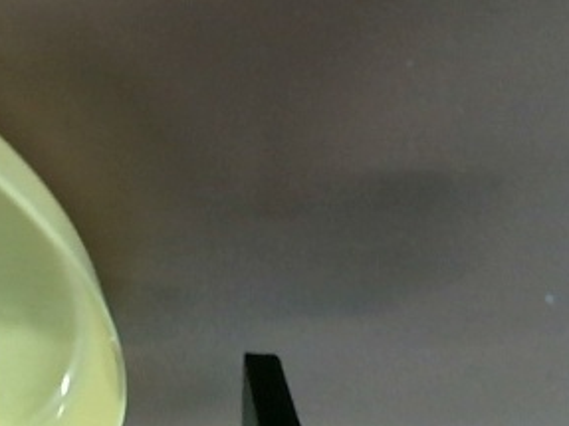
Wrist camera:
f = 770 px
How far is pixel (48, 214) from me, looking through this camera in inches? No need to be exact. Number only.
5
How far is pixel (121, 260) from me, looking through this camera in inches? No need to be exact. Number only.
7
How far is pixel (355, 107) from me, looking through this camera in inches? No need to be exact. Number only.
6
